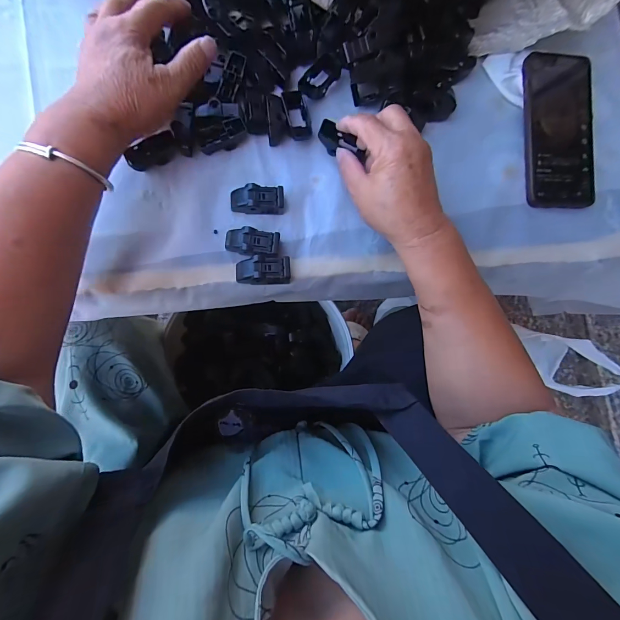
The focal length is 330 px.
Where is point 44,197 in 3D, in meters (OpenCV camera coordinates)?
(-0.175, -0.074, 0.220)

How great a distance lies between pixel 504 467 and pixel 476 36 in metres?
0.446

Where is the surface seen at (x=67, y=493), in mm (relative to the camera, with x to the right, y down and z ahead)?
(-126, 96, 174)

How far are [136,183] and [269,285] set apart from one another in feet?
0.508

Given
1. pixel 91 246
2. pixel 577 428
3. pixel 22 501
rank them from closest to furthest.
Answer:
pixel 22 501 → pixel 577 428 → pixel 91 246

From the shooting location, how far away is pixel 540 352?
67.4 cm

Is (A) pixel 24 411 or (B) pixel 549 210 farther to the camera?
(B) pixel 549 210

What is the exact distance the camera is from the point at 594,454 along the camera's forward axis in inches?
8.67

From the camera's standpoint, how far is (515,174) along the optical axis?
362 mm

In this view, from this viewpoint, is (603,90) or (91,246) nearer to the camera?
(91,246)

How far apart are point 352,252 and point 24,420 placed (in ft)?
0.887

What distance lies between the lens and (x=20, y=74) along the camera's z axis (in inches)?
12.07

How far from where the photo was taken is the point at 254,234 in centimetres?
30.5

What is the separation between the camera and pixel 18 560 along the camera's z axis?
15.0cm

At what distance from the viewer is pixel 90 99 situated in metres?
0.235

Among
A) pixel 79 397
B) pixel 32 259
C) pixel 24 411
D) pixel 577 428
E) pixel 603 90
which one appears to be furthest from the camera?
pixel 603 90

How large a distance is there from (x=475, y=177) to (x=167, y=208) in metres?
0.319

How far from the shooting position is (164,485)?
0.769 feet

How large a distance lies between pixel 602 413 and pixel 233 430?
1.036 metres

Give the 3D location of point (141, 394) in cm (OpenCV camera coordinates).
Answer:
(-19.4, 9.7, 38.5)

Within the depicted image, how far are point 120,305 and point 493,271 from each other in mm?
374

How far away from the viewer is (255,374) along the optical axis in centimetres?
51.3

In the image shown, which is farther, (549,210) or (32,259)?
(549,210)
